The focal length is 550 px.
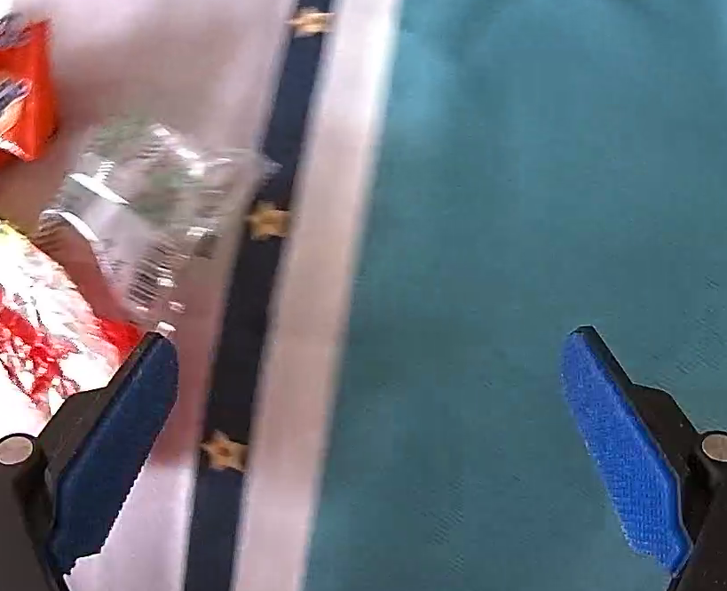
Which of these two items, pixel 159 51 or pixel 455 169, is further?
pixel 159 51

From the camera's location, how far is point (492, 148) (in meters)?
0.20

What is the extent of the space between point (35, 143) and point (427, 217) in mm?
167

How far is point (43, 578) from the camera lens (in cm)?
5.3

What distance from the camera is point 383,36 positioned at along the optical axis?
0.684ft

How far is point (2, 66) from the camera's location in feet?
0.63

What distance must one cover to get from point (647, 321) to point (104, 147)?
217mm

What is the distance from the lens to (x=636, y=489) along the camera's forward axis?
0.08 meters

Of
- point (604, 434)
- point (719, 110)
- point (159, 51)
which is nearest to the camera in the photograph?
point (604, 434)

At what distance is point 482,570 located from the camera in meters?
0.18

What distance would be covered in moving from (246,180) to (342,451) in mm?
109

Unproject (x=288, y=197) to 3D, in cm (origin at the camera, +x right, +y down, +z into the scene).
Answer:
(-2.9, -3.7, 20.5)

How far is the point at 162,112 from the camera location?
8.60 inches

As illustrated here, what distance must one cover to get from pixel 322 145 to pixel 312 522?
0.14 metres

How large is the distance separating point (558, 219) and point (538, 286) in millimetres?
26

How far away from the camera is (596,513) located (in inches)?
6.79

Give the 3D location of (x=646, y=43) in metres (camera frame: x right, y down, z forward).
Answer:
(0.122, -0.102, 0.191)

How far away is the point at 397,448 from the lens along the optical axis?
0.612ft

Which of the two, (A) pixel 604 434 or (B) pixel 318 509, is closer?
(A) pixel 604 434

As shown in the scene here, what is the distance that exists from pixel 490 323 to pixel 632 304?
0.173ft

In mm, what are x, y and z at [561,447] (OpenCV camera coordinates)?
(68, 55, 178)

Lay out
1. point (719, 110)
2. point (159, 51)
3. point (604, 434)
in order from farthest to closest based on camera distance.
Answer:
point (159, 51), point (719, 110), point (604, 434)

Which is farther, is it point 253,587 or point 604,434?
point 253,587
